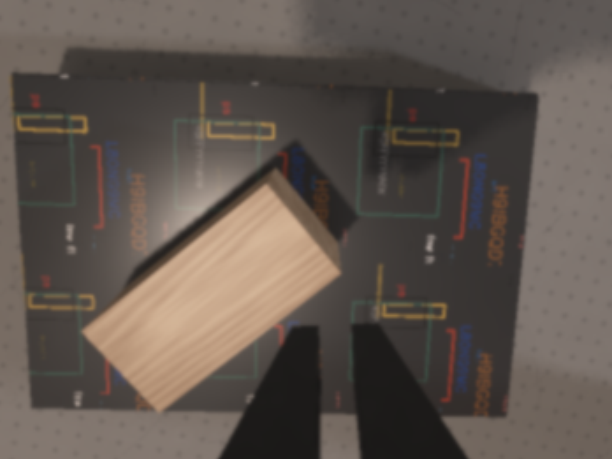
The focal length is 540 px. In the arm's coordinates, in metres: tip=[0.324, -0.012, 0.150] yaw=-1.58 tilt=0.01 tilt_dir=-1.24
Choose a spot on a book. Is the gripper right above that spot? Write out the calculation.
Book: at (350, 160)
Going straight down, the gripper lands at: (331, 262)
Error right in the picture ≈ 0.008 m
Error up in the picture ≈ 0.025 m
Picture right, in the arm's axes = (cos(yaw), sin(yaw)) = (cos(-1.58), sin(-1.58)) = (-0.009, -1.000)
Picture up, in the arm's axes = (-sin(yaw), cos(yaw)) = (1.000, -0.009)
Move = error right × picture right + error up × picture up = 0.008 × (-0.009, -1.000) + 0.025 × (1.000, -0.009) = (0.025, -0.008) m
New position = tip + move = (0.324, -0.012) + (0.025, -0.008) = (0.349, -0.020) m
Distance to move = √(0.025² + (-0.008)²) = 0.026 m
Lined up (within 0.02 m)? 0.026 ≥ 0.02, so no
